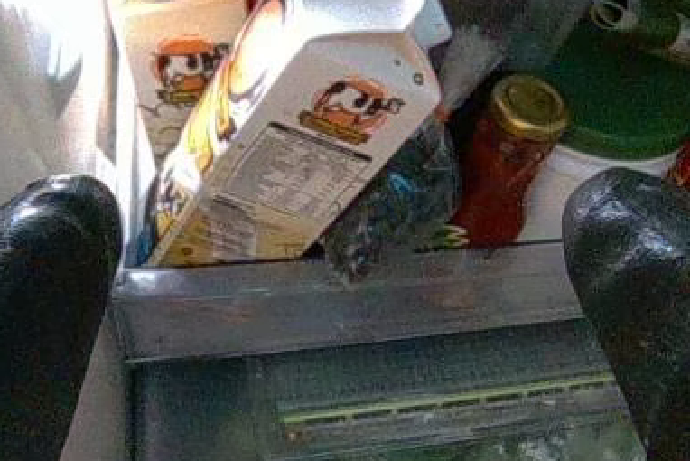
How distant is the milk carton at (291, 123) from the gold lid at (530, 105)? [inches]
Roughly 4.7 inches.
Would you mind estimating how wide the gold lid at (530, 105) is? [inches]
Roughly 1.4 inches.
